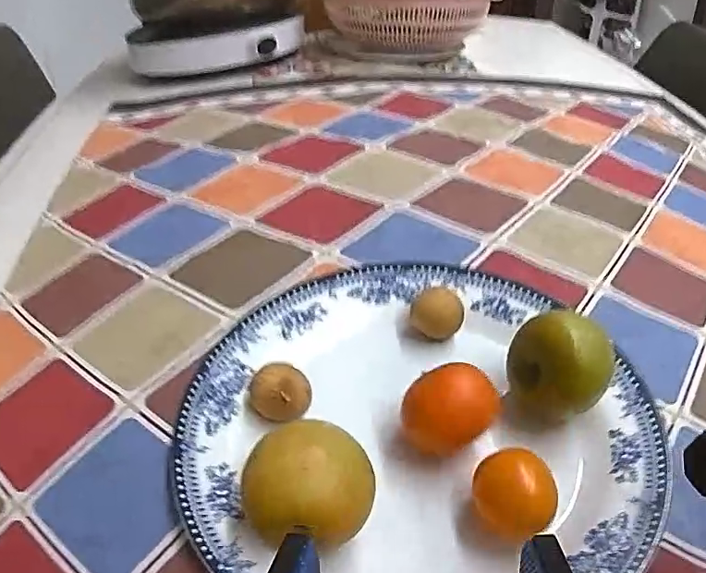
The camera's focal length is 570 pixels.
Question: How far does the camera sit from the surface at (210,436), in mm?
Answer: Roughly 236 millimetres.

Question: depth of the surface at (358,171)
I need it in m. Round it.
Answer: Around 0.46 metres.

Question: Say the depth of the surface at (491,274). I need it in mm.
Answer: Roughly 317 millimetres.

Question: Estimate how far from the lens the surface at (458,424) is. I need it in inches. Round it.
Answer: The camera is 9 inches from the surface at (458,424).

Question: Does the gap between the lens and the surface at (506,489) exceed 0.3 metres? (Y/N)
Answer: N

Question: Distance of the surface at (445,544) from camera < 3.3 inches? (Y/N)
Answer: N

